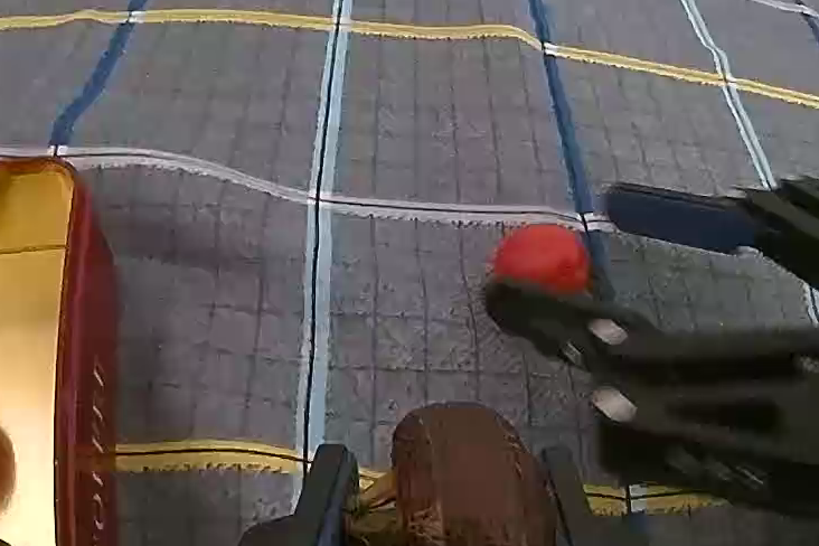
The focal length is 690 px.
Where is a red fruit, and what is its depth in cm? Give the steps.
Position in the image: (543, 259)
Endpoints: (498, 244), (591, 267)
Size in pixels = √((591 − 498)² + (267 − 244)²) = 96 px
Actual size ≈ 3.2 cm
Distance from the camera = focal length × actual size / size in pixels = 690 × 3.2 / 96 = 23.0 cm
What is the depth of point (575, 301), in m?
0.185
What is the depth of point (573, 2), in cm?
35.4
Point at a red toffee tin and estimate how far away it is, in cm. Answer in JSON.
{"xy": [90, 383], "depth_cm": 17.0}
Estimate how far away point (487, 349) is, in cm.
22.8
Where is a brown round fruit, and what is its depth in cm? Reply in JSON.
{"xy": [473, 528], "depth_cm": 9.3}
